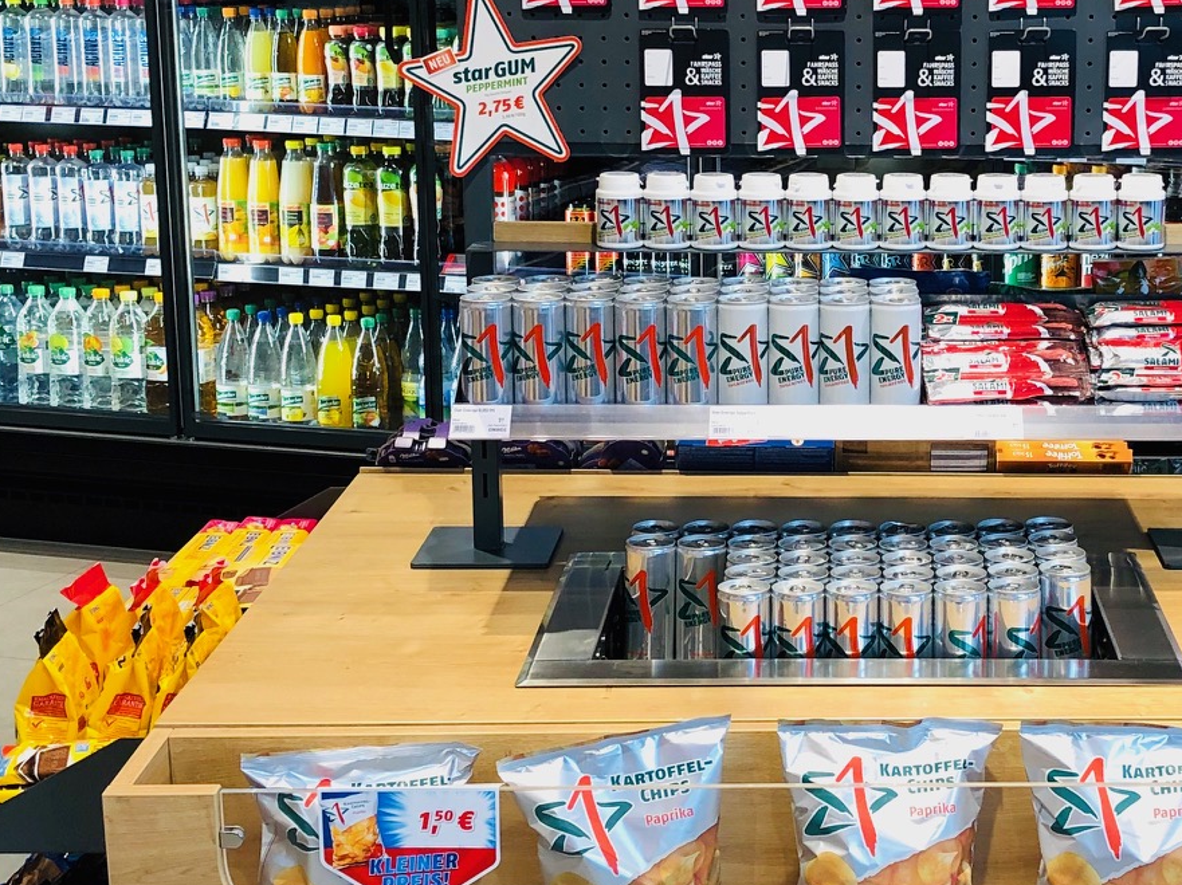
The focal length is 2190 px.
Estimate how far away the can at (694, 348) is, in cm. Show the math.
Endpoints: (691, 276), (690, 404)
True size: about 13.5 cm
Size in pixels = sqrt((691 - 690)^2 + (404 - 276)^2) = 128 px
Depth = focal length * true size / size in pixels = 2190 * 13.5 / 128 = 231.0 cm
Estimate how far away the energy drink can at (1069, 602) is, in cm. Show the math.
Endpoints: (1070, 548), (1077, 657)
True size: about 11.4 cm
Size in pixels = sqrt((1077 - 1070)^2 + (657 - 548)^2) = 109 px
Depth = focal length * true size / size in pixels = 2190 * 11.4 / 109 = 229.0 cm
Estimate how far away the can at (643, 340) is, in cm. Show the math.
Endpoints: (640, 277), (639, 404)
True size: about 13.4 cm
Size in pixels = sqrt((640 - 639)^2 + (404 - 277)^2) = 127 px
Depth = focal length * true size / size in pixels = 2190 * 13.4 / 127 = 231.1 cm
